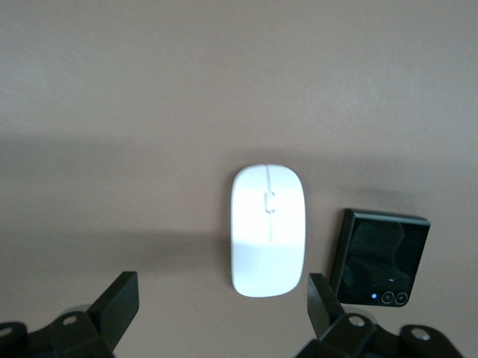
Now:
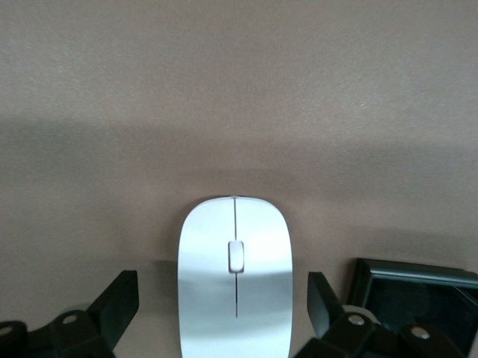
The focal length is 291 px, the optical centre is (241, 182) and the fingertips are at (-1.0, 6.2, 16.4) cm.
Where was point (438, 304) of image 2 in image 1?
[398, 234]
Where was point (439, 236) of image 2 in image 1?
[398, 193]
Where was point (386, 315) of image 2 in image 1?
[364, 242]
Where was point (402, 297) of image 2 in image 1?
[374, 230]
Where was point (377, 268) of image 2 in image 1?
[358, 212]
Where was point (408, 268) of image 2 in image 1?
[379, 213]
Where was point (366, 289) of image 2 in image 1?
[351, 226]
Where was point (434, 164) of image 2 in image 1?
[393, 144]
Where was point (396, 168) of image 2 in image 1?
[369, 148]
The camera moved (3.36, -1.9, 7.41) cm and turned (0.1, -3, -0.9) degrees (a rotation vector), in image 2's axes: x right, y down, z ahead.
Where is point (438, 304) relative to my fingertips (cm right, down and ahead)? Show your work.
In image 1: (398, 234)
Lens distortion: small
Corrected for the turn = (398, 234) rotated by (-0.1, 3, 0.9) degrees = (417, 239)
Shift in y = 239 − 304 = -65 px
Pixels from centre = 239 − 182 = 57 px
Depth = (focal length × move down − pixels from centre × move ahead) / shift = (291 × (-1.9) − 57 × 7.41) / (-65) = (-552.9 − 422.37) / (-65) = -975.27 / (-65) = 15.0 cm
Right of the camera ≈ 10.3 cm
Down from the camera ≈ 6.4 cm
From the fingertips = (right, down, depth) − fingertips = (10.3, 6.4, 15.0) − (-1.0, 6.2, 16.4) = (11.3, 0.2, -1.4) cm
Between the fingers? no
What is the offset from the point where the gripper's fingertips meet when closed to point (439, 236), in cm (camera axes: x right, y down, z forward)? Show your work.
In image 1: (398, 193)
Lens distortion: small
Corrected for the turn = (398, 193) rotated by (-0.1, 3, 0.9) degrees = (418, 197)
Shift in y = 197 − 236 = -39 px
Pixels from centre = 197 − 182 = 15 px
Depth = (focal length × move down − pixels from centre × move ahead) / shift = (291 × (-1.9) − 15 × 7.41) / (-39) = (-552.9 − 111.15) / (-39) = -664.05 / (-39) = 17.0 cm
Right of the camera = (x − centre x) × depth / focal length = (439 − 241) × 17.0 / 291 = 11.6 cm
Down from the camera = (y − centre y) × depth / focal length = (236 − 182) × 17.0 / 291 = 3.2 cm
From the fingertips = (right, down, depth) − fingertips = (11.6, 3.2, 17.0) − (-1.0, 6.2, 16.4) = (12.6, -3.0, 0.6) cm
Between the fingers? no
